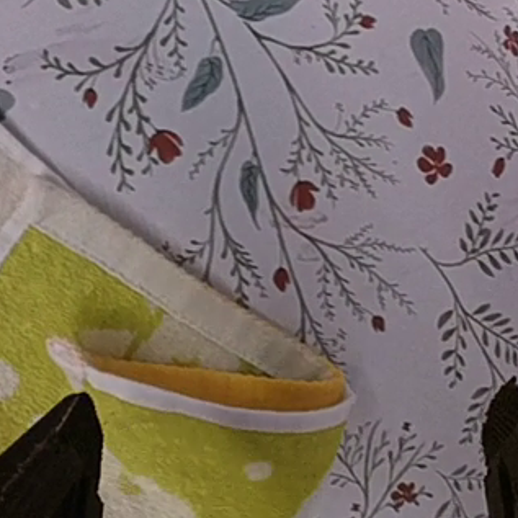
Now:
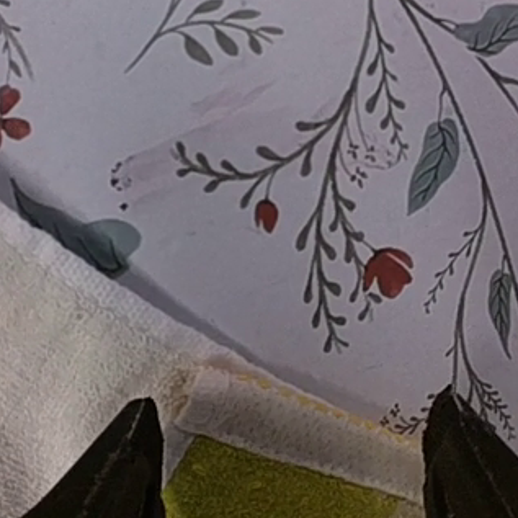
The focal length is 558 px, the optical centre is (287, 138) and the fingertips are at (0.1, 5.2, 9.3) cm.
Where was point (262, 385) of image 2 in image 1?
[75, 203]
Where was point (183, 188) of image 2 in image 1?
[43, 76]
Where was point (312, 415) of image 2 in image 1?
[107, 231]
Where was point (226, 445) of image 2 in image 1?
[46, 235]
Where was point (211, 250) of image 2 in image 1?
[54, 114]
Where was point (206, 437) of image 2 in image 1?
[35, 227]
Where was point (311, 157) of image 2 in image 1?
[121, 67]
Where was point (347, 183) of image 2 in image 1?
[142, 86]
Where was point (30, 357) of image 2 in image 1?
out of view
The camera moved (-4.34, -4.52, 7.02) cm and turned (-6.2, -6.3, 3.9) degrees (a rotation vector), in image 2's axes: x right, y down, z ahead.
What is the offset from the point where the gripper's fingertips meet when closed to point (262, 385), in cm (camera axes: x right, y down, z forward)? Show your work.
In image 1: (75, 203)
Lens distortion: significant, but it mostly cancels in the depth
With the camera's turn undone = (75, 203) rotated by (6.2, 6.3, -3.9) degrees = (147, 153)
Parallax in y = 153 - 385 = -232 px
Pixels from centre = 153 - 138 = 15 px
Depth = (focal length × move down - pixels from centre × move ahead) / parallax = (558 × (-4.52) - 15 × 7.02) / (-232) = (-2522.16 - 105.3) / (-232) = -2627.46 / (-232) = 11.3 cm
Right of the camera ≈ -0.5 cm
Down from the camera ≈ 5.4 cm
Offset = (right, down, depth) - fingertips = (-0.5, 5.4, 11.3) - (0.1, 5.2, 9.3) = (-0.6, 0.2, 2.0) cm
Is that point where the fingertips would close? no
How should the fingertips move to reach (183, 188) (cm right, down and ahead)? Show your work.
In image 1: (43, 76)
Lens distortion: significant, but it mostly cancels in the depth
With the camera's turn undone = (43, 76) rotated by (6.2, 6.3, -3.9) degrees = (104, 32)
Parallax in y = 32 - 188 = -156 px
Pixels from centre = 32 - 138 = -106 px
Depth = (focal length × move down - pixels from centre × move ahead) / parallax = (558 × (-4.52) - (-106) × 7.02) / (-156) = (-2522.16 - (-744.12)) / (-156) = -1778.04 / (-156) = 11.4 cm
Right of the camera = (x - centre x) × depth / focal length = (183 - 287) × 11.4 / 558 = -2.1 cm
Down from the camera = (y - centre y) × depth / focal length = (188 - 138) × 11.4 / 558 = 1.0 cm
Offset = (right, down, depth) - fingertips = (-2.1, 1.0, 11.4) - (0.1, 5.2, 9.3) = (-2.2, -4.2, 2.1) cm
Is that point where the fingertips would close? no
